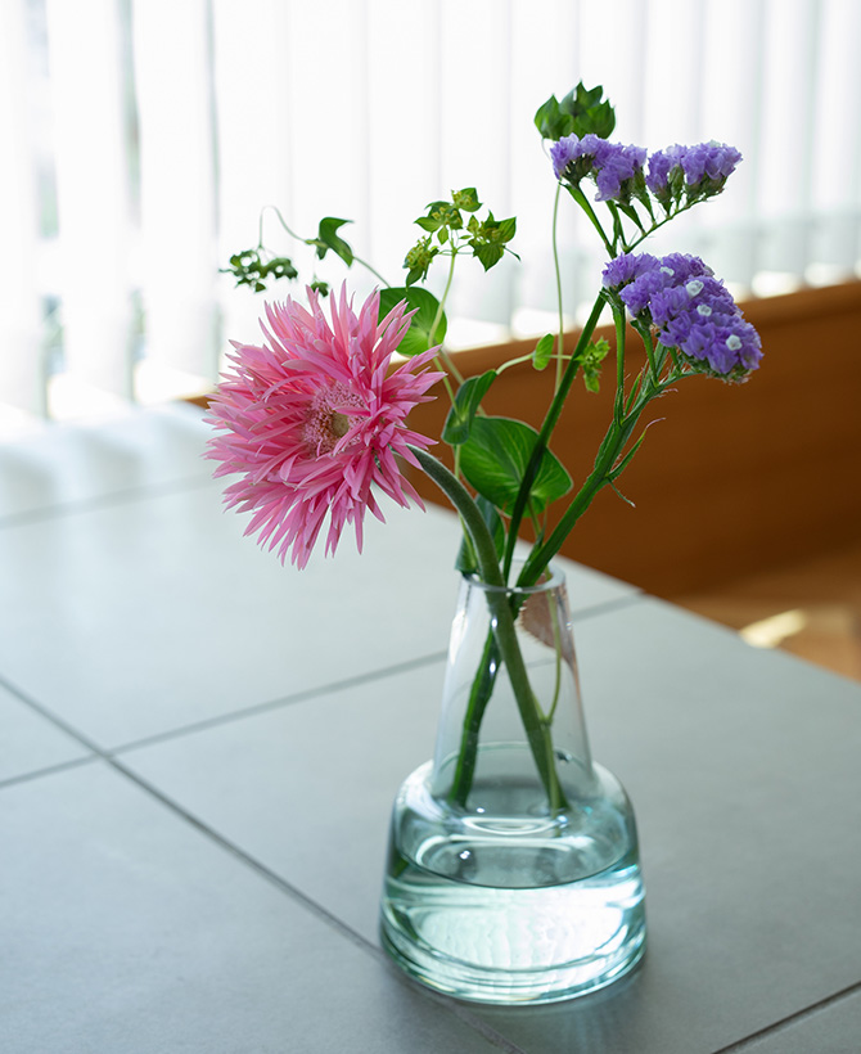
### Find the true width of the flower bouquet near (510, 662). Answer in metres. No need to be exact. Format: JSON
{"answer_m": 0.21}

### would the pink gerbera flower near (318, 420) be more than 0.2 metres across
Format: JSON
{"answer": false}

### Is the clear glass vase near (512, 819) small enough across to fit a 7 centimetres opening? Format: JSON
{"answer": false}

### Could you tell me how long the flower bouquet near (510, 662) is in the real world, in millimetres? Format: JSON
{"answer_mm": 346}

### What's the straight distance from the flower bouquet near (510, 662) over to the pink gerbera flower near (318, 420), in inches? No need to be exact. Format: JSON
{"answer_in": 6}

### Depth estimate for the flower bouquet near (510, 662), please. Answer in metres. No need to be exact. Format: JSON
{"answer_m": 0.89}

